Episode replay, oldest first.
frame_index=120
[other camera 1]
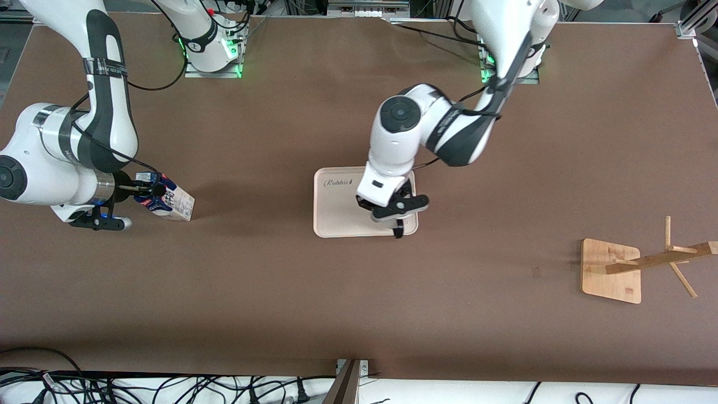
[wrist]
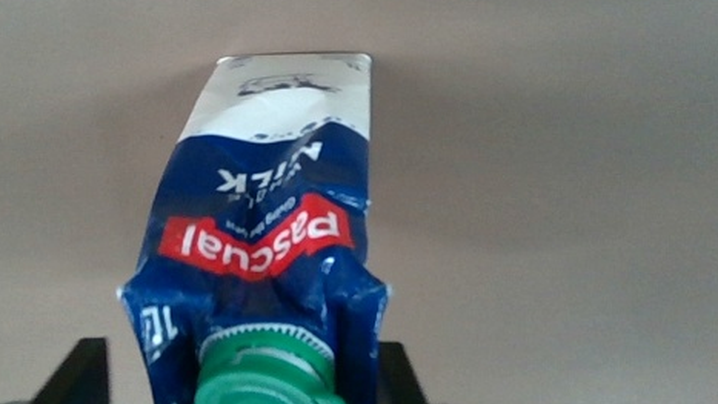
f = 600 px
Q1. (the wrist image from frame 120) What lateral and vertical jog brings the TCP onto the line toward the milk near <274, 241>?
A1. right 0.8 centimetres, up 3.9 centimetres

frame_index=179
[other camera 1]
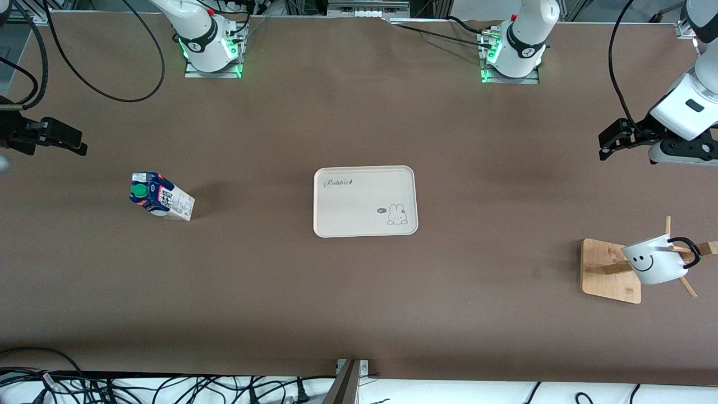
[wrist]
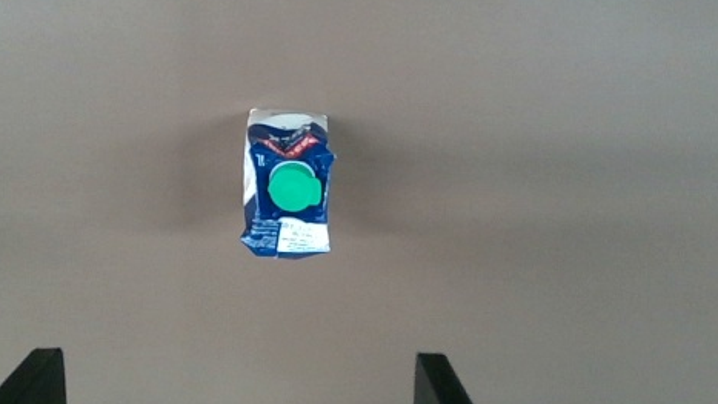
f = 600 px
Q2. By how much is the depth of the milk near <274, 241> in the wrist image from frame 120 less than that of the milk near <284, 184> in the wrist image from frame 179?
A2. 25.3 centimetres

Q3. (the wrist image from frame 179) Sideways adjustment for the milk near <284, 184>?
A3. right 1.3 centimetres

